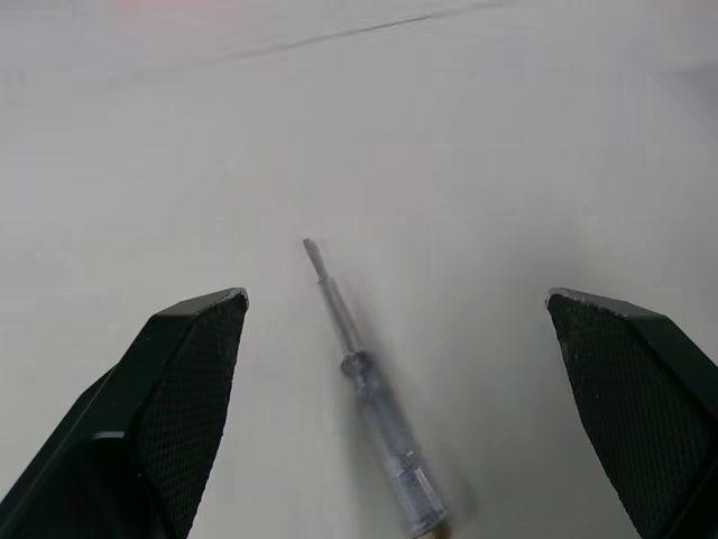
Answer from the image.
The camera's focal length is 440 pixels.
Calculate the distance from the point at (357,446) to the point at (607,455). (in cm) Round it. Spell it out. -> Nine centimetres.
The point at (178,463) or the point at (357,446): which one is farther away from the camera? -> The point at (357,446).
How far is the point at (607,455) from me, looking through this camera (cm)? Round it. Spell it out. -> Eight centimetres.
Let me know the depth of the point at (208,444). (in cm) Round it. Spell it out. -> Eight centimetres.
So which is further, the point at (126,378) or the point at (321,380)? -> The point at (321,380).
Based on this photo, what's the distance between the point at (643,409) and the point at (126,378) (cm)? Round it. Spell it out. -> Eight centimetres.
